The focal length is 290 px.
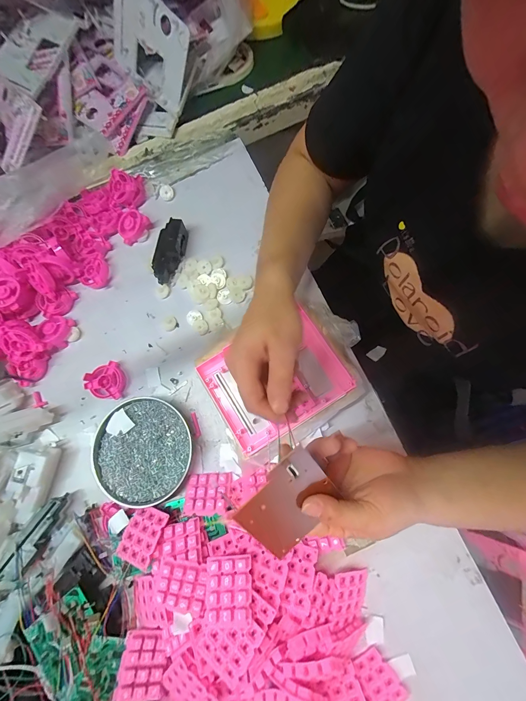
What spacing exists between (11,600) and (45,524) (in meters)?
0.09

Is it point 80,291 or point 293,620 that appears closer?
point 293,620

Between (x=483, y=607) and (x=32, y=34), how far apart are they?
101.6 cm

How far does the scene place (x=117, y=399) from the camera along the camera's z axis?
1.369 ft

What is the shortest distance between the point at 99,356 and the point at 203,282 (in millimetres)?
194

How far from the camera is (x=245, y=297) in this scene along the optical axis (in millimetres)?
434

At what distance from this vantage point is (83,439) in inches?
16.42

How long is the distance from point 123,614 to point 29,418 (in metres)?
0.29

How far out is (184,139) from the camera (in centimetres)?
48.3

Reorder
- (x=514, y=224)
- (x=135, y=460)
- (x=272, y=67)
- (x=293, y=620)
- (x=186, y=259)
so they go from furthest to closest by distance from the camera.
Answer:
(x=272, y=67), (x=186, y=259), (x=135, y=460), (x=293, y=620), (x=514, y=224)

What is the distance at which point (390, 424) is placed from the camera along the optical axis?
1.257 ft

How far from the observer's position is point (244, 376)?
0.25m

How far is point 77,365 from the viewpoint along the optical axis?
43.4cm

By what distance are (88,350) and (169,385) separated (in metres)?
0.14

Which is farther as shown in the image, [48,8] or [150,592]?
[48,8]

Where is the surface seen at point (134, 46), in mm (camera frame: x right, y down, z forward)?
(-210, -499, 472)

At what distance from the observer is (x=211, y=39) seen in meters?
0.49

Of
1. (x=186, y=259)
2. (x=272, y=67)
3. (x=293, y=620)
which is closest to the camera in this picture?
(x=293, y=620)

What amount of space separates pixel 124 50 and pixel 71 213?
0.28m

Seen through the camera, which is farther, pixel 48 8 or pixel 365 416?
pixel 48 8

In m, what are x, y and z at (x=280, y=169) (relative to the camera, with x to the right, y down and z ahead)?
(0.023, -0.229, 0.364)

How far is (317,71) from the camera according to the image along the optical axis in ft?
1.61

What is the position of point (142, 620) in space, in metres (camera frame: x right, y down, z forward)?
(-0.140, 0.314, 0.336)
